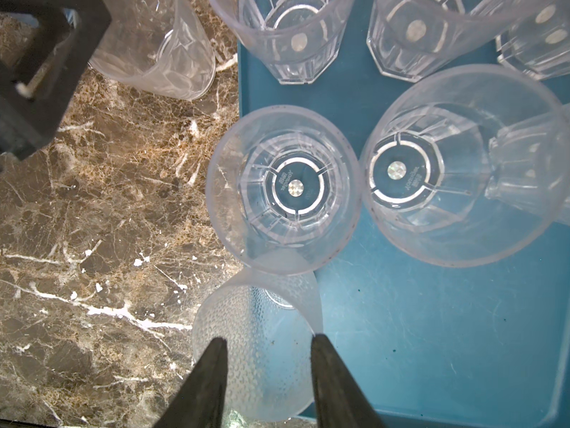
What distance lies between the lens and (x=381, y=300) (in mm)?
219

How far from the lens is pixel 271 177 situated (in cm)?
21.1

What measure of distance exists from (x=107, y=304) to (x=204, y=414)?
0.910 feet

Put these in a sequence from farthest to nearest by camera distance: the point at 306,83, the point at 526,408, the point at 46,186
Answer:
the point at 46,186
the point at 526,408
the point at 306,83

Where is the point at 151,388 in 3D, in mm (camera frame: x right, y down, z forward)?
(-159, 193, 275)

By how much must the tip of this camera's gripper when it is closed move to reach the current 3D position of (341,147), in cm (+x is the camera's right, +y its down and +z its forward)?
(3.4, -8.1, 2.6)

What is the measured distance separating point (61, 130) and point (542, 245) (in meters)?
0.45

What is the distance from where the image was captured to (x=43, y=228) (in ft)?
0.86

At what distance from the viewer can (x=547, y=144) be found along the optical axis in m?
0.12

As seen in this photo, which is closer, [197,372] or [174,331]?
[197,372]

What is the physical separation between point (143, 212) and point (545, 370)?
1.260ft

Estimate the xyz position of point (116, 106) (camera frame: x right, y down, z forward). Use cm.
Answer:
(-17.1, -10.1, 22.9)

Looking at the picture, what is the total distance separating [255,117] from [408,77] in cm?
13.6

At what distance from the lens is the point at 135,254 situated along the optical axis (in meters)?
0.25

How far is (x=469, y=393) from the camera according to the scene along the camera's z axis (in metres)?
0.22

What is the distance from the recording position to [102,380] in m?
0.28

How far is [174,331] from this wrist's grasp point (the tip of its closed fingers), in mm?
214

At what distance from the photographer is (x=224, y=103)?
217 mm

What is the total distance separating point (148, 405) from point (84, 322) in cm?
12.2

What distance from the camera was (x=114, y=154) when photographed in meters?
0.24

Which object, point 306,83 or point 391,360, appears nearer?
point 306,83

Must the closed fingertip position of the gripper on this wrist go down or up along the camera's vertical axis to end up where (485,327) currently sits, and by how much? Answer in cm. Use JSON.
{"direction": "down", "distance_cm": 3.8}

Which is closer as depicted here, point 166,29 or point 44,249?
point 166,29

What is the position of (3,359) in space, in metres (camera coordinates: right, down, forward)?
(-0.384, 0.184, 0.300)

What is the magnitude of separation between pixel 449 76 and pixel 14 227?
1.423 feet

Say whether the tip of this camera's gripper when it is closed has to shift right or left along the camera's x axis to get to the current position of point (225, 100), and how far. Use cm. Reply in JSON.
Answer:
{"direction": "left", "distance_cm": 4.9}

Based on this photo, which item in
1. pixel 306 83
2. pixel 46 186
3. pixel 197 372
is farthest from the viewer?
pixel 46 186
